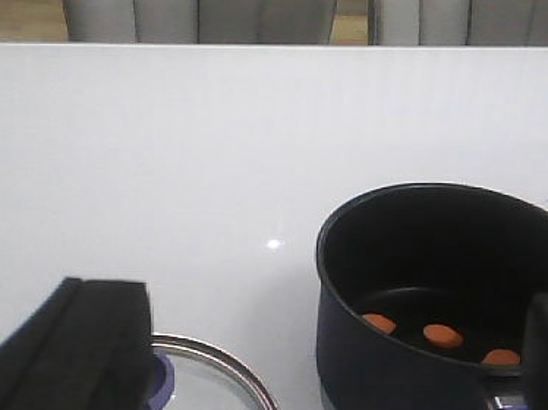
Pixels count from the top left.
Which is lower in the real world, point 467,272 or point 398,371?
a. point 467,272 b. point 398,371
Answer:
a. point 467,272
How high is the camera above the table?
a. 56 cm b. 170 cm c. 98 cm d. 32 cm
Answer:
d. 32 cm
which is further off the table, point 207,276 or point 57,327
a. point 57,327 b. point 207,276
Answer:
a. point 57,327
